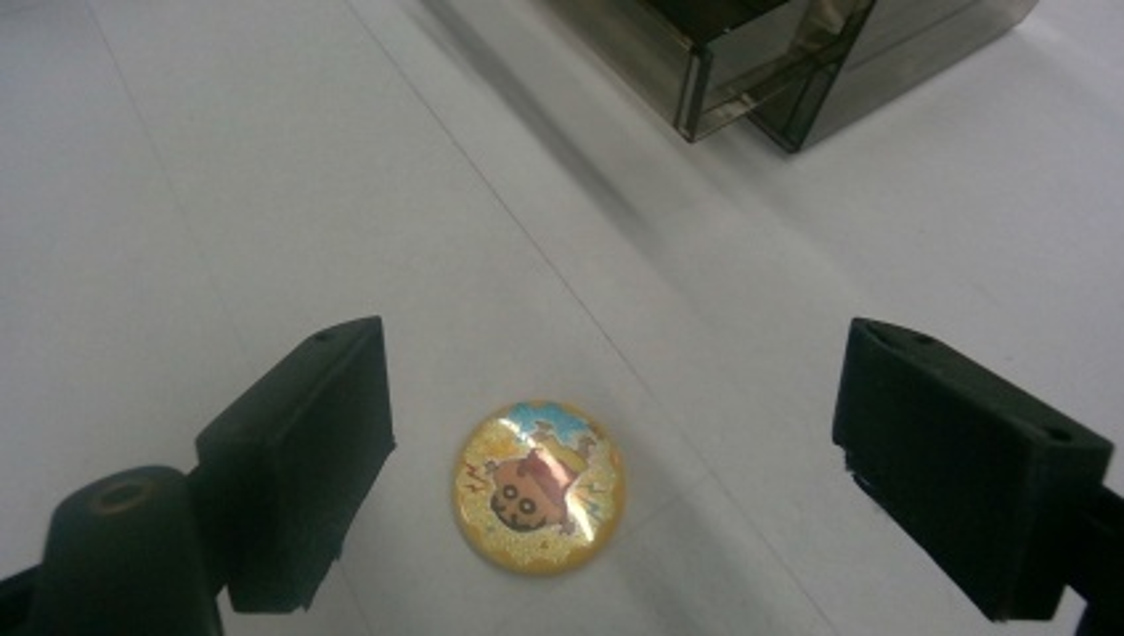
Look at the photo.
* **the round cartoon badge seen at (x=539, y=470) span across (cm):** 4.3
